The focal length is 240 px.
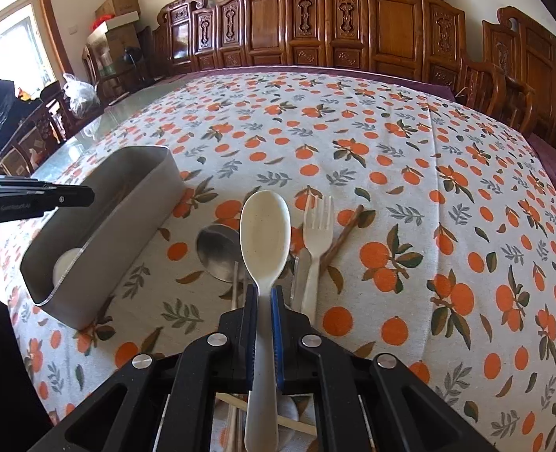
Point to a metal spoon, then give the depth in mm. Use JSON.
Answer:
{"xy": [218, 252], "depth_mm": 173}

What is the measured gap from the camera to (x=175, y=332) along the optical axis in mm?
156

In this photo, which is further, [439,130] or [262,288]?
[439,130]

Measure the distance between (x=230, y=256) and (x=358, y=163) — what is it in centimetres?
18.3

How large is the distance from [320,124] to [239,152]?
130 millimetres

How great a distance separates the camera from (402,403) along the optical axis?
46 mm

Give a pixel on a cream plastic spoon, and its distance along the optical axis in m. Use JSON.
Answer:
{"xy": [265, 232], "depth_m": 0.152}

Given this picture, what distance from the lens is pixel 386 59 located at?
2.854 feet

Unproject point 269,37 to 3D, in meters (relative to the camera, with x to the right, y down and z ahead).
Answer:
(-0.027, -1.065, 1.058)

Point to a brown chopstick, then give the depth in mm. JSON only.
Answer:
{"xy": [343, 236], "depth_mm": 198}

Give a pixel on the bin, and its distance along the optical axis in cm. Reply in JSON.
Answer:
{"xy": [120, 236], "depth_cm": 18.2}

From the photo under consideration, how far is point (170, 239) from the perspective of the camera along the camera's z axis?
0.713 feet

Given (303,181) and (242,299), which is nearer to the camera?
(242,299)

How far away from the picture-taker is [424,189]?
0.227 metres

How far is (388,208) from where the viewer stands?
0.213 m

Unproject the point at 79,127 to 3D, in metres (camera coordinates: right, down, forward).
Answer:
(-1.406, -0.730, 1.180)

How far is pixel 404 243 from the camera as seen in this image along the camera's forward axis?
18.7cm

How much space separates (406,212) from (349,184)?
65 millimetres

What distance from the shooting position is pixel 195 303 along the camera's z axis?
0.562 feet

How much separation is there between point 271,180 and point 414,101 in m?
0.394

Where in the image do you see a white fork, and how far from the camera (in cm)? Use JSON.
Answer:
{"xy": [315, 227], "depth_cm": 20.7}

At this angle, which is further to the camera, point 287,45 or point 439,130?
point 287,45
